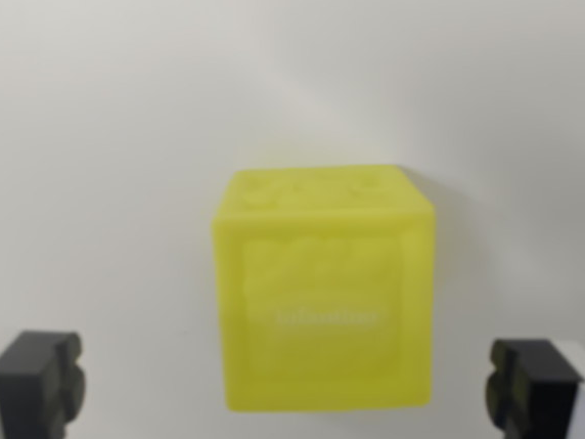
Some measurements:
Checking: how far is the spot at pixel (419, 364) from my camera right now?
136 millimeters

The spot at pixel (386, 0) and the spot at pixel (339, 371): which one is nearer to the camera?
The spot at pixel (339, 371)

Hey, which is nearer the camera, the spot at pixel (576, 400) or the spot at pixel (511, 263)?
The spot at pixel (576, 400)

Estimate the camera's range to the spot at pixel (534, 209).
179 millimeters

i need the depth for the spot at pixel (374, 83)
167 millimeters

